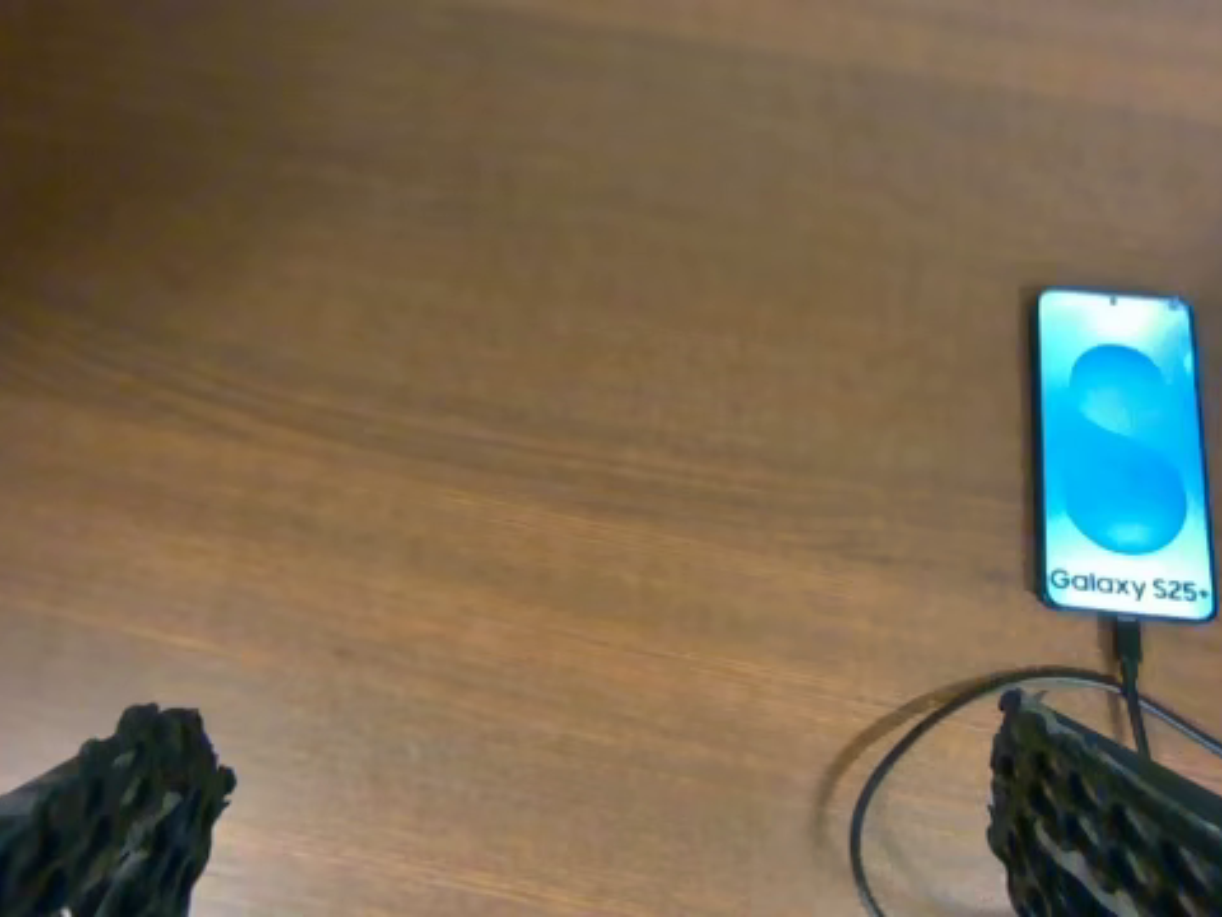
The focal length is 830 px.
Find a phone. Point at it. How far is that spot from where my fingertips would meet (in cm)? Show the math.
Where the fingertips would meet: at (602, 752), depth ≈ 9.5 cm
Phone: at (1126, 531), depth ≈ 37.1 cm
Forward = object depth − fingertip depth = 37.1 − 9.5 = 27.6 cm
Right of the fingertips ≈ 23.4 cm
Down from the fingertips ≈ -0.2 cm
Straight-line distance = √(forward² + right² + down²) = √(27.6² + 23.4² + (-0.2)²) = 36.2 cm
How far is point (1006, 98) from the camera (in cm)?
44.3
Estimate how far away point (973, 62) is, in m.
0.45
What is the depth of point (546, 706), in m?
0.36
